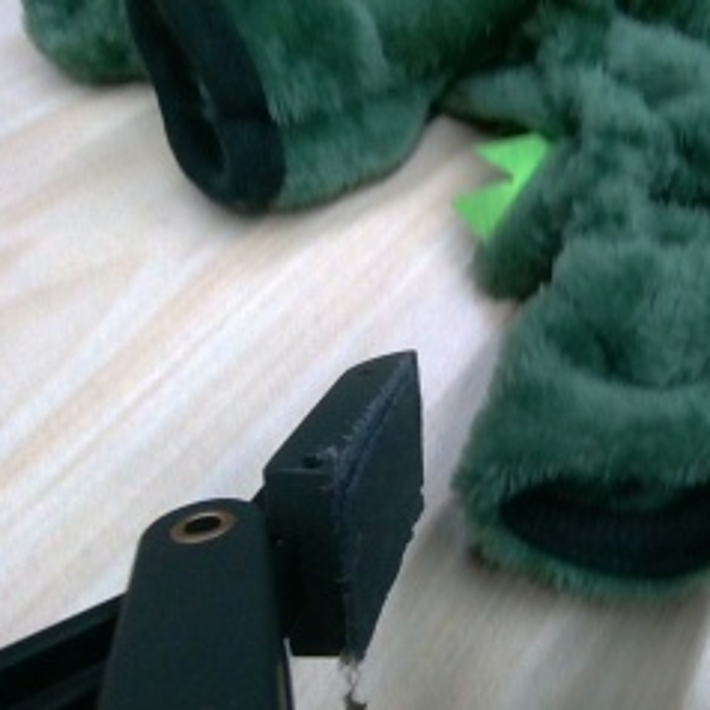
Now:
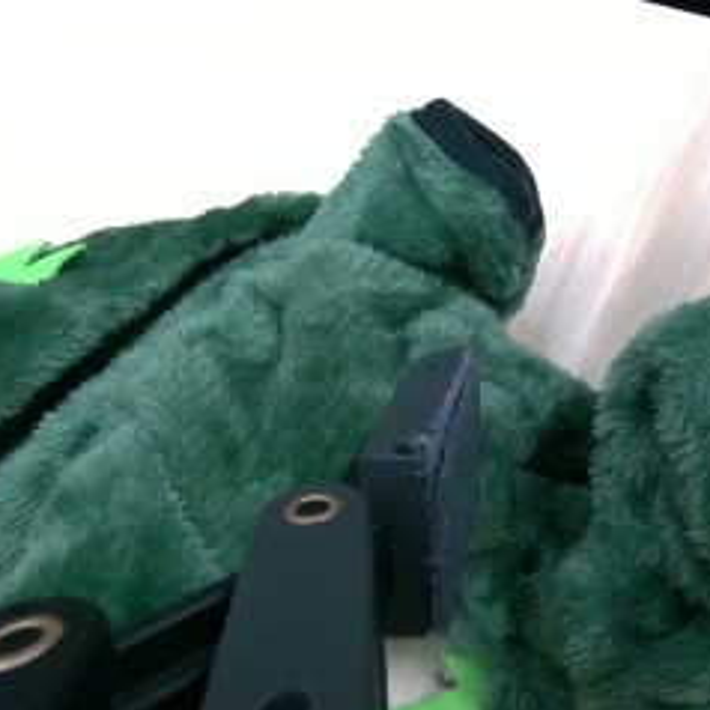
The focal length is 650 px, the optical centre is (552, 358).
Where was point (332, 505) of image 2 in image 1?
on the gripper
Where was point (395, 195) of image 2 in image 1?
out of view
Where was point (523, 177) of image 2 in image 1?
out of view
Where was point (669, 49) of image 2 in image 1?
out of view
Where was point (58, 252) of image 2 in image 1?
out of view
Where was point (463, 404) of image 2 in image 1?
on the gripper
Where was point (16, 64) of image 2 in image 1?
out of view
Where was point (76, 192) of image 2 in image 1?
out of view
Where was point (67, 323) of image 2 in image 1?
out of view
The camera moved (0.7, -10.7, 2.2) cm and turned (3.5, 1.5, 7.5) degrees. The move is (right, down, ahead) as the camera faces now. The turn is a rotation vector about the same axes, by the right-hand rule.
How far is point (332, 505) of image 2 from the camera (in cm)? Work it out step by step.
In image 1: it moves with the camera, so can't triangulate
Depth by eye ~ 6.8 cm
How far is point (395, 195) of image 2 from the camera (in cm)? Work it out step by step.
In image 1: out of view, so can't triangulate
Depth by eye ~ 15.2 cm
